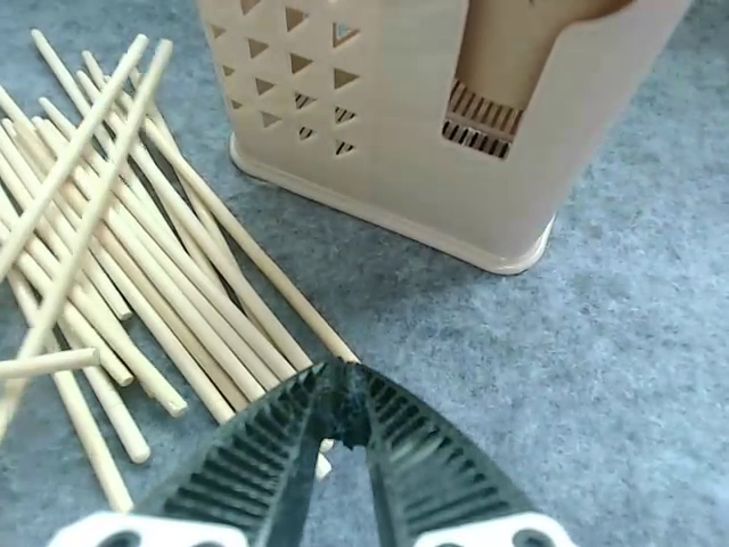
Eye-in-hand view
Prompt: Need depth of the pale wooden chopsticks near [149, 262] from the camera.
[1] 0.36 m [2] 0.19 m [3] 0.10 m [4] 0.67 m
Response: 2

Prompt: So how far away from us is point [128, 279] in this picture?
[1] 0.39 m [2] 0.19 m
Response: 2

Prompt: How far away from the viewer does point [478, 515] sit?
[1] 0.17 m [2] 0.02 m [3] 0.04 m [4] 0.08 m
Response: 4

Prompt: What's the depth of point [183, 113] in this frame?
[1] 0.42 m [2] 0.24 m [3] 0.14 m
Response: 2

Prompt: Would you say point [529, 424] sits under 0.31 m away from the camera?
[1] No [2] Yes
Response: 2

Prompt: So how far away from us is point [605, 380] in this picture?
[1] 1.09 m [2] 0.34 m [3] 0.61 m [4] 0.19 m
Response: 4

